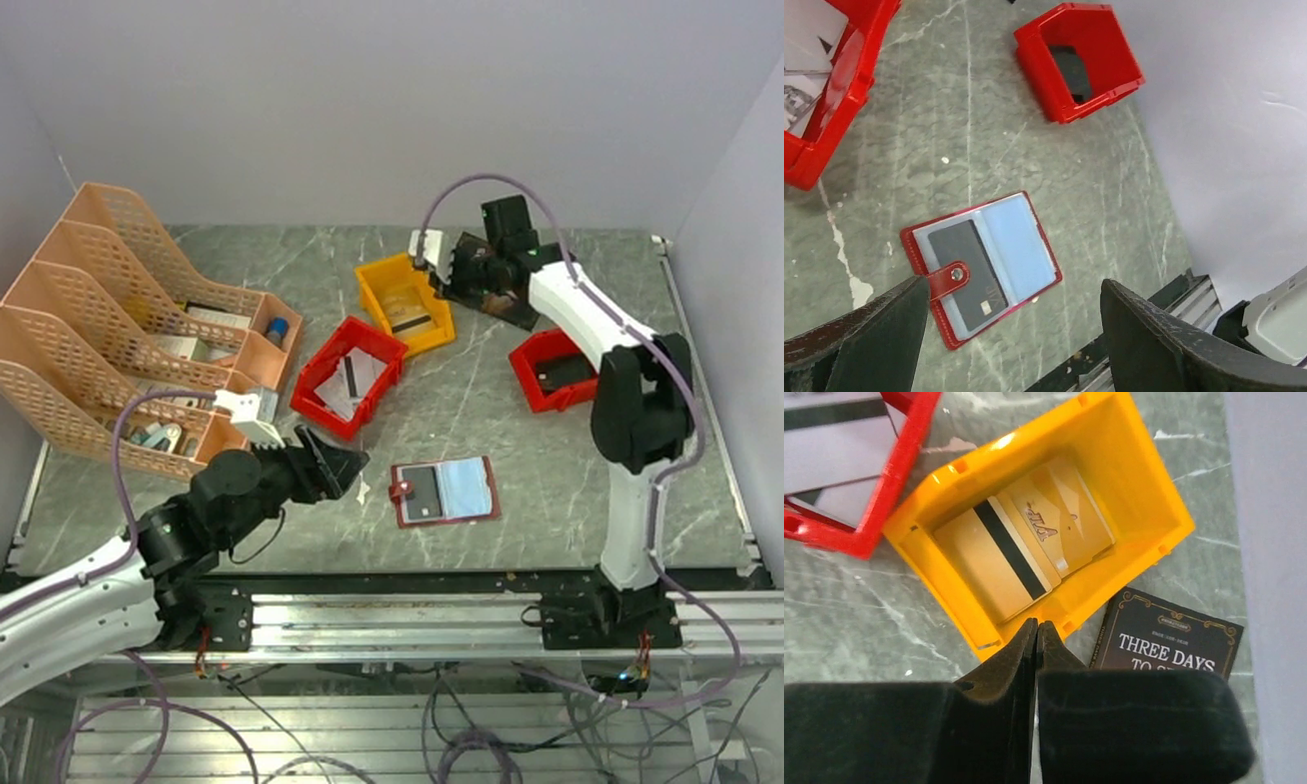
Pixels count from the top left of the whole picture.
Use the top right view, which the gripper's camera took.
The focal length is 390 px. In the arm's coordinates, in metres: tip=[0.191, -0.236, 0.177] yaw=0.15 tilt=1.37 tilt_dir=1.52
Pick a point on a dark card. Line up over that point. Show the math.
Dark card: at (959, 256)
Going straight down, the gripper lands at: (846, 337)
Gap right in the image ~ 0.076 m
Gap up in the image ~ 0.074 m
Image right, in the arm's axes = (cos(yaw), sin(yaw)) = (cos(0.15), sin(0.15)) = (0.989, 0.149)
Image up, in the arm's axes = (-sin(yaw), cos(yaw)) = (-0.149, 0.989)
Move = gap right * image right + gap up * image up = 0.076 * (0.989, 0.149) + 0.074 * (-0.149, 0.989) = (0.064, 0.085) m
New position = tip + move = (0.191, -0.236) + (0.064, 0.085) = (0.255, -0.151) m
Distance to move = sqrt(0.064**2 + 0.085**2) = 0.106 m
Lined up before moving (within 0.02 m)? 0.106 >= 0.02, so no
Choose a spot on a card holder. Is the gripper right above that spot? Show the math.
Card holder: at (982, 266)
Going straight down, the gripper lands at: (846, 337)
Gap right in the image ~ 0.101 m
Gap up in the image ~ 0.073 m
Image right, in the arm's axes = (cos(yaw), sin(yaw)) = (cos(0.15), sin(0.15)) = (0.989, 0.149)
Image up, in the arm's axes = (-sin(yaw), cos(yaw)) = (-0.149, 0.989)
Move = gap right * image right + gap up * image up = 0.101 * (0.989, 0.149) + 0.073 * (-0.149, 0.989) = (0.089, 0.087) m
New position = tip + move = (0.191, -0.236) + (0.089, 0.087) = (0.280, -0.149) m
Distance to move = sqrt(0.089**2 + 0.087**2) = 0.124 m
Lined up (within 0.02 m)? 0.124 >= 0.02, so no
